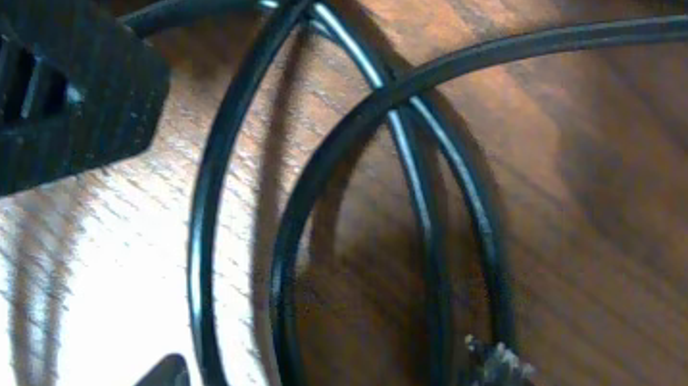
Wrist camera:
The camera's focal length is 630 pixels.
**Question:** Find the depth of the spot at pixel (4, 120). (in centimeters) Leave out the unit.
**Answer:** 7.4

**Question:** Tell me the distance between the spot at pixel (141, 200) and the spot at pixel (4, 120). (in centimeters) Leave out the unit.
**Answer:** 4.6

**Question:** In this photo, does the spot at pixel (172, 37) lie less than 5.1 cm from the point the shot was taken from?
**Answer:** Nope

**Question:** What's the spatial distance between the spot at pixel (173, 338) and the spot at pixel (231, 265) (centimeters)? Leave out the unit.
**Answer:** 1.8

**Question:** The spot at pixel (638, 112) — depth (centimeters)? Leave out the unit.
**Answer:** 12.0

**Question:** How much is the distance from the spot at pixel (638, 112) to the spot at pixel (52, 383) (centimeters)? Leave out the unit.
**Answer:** 12.4

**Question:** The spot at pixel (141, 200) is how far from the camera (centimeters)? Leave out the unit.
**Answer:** 11.9

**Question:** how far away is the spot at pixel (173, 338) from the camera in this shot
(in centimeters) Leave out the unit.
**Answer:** 11.9

